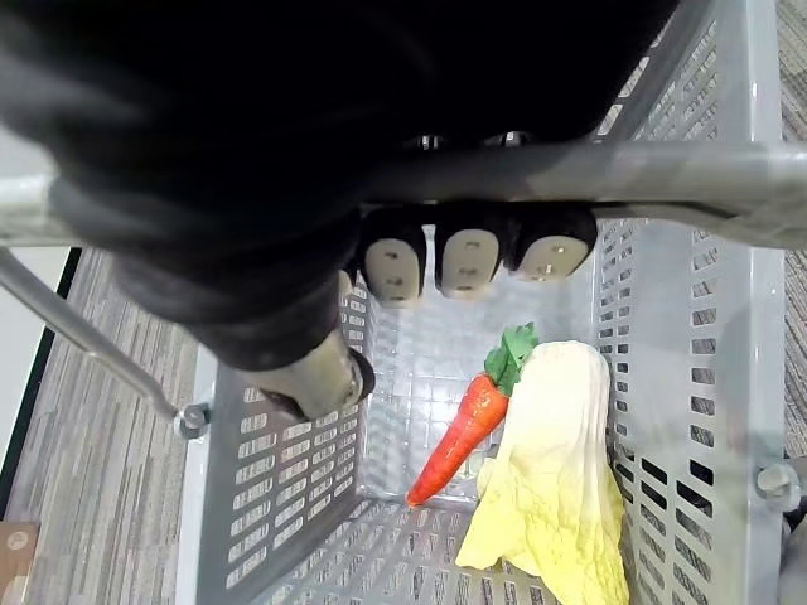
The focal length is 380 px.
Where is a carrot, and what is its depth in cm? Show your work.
Location: (483, 406)
Edges: (434, 493), (495, 386)
Size in pixels = sqrt((495 - 434)^2 + (493 - 386)^2) = 123 px
Real size ≈ 10.5 cm
Distance from the camera = focal length * real size / size in pixels = 380 * 10.5 / 123 = 32.4 cm
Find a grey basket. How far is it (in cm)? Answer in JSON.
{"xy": [298, 517], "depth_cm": 26.8}
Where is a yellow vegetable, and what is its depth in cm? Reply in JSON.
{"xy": [550, 511], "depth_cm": 24.4}
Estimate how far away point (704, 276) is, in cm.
17.9
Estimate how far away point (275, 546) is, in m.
0.245
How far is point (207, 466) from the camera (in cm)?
19.5
